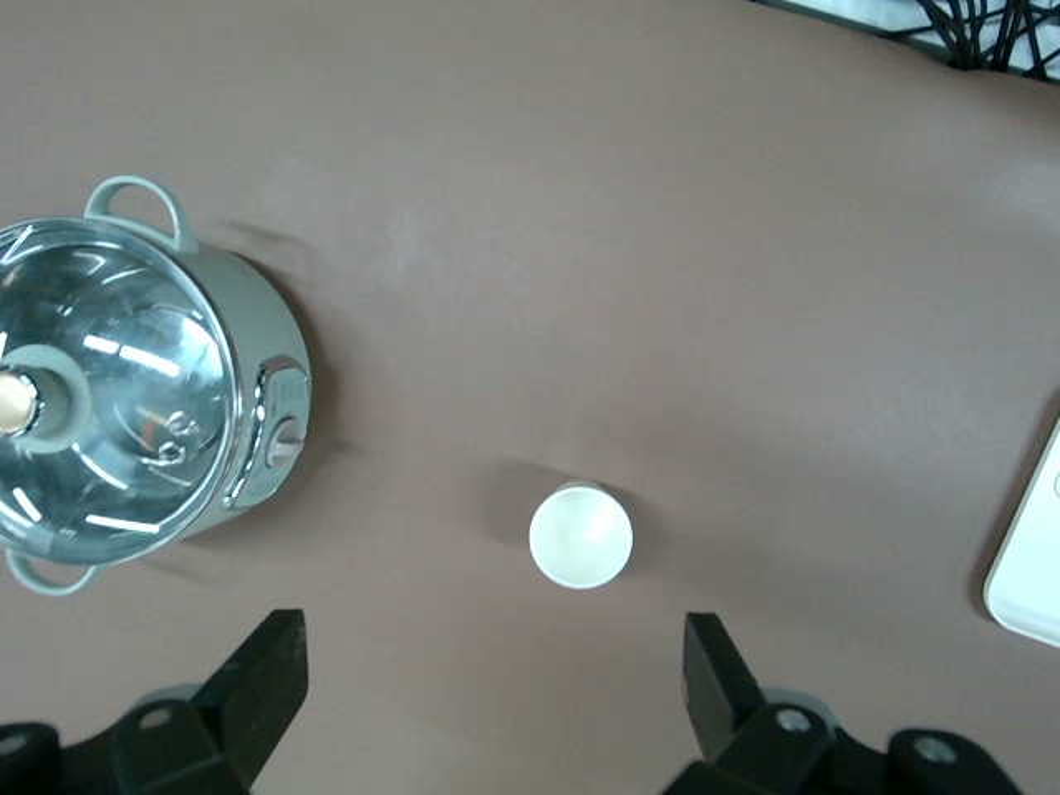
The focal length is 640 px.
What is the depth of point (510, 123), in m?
0.538
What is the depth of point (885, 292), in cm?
53.2
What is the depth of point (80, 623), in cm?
60.3
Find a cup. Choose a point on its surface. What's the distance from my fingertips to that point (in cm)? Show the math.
Where the fingertips would meet: at (494, 647), depth ~ 16.4 cm
Cup: at (580, 529), depth ~ 48.7 cm
Forward = object depth - fingertip depth = 48.7 - 16.4 = 32.3 cm
Right of the fingertips ~ 4.5 cm
Down from the fingertips ~ 3.2 cm
Total distance = sqrt(forward**2 + right**2 + down**2) = sqrt(32.3**2 + 4.5**2 + 3.2**2) = 32.8 cm
